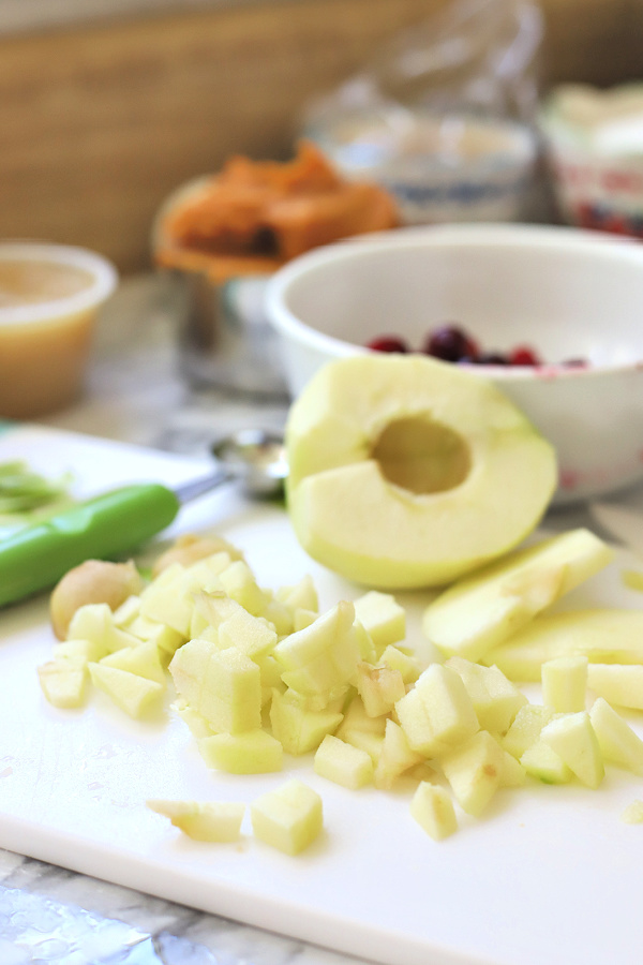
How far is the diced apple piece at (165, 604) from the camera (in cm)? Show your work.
Edge pixels: (177, 563), (177, 631)
Real span ≈ 1.8 cm
Span in pixels = 631 - 563 = 68 px
Focal length ≈ 2320 px
Depth = focal length * real span / span in pixels = 2320 * 1.8 / 68 = 61.4 cm
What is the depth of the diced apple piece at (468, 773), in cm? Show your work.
Edge pixels: (442, 758), (482, 814)
Real span ≈ 1.7 cm
Span in pixels = sqrt((482 - 442)^2 + (814 - 758)^2) = 69 px
Depth = focal length * real span / span in pixels = 2320 * 1.7 / 69 = 57.2 cm
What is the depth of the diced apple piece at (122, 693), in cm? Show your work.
Edge pixels: (88, 668), (163, 694)
Real span ≈ 2.1 cm
Span in pixels = sqrt((163 - 88)^2 + (694 - 668)^2) = 79 px
Depth = focal length * real span / span in pixels = 2320 * 2.1 / 79 = 61.7 cm
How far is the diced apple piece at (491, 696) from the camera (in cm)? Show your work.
Edge pixels: (450, 658), (512, 723)
Real span ≈ 2.3 cm
Span in pixels = sqrt((512 - 450)^2 + (723 - 658)^2) = 90 px
Depth = focal length * real span / span in pixels = 2320 * 2.3 / 90 = 59.3 cm
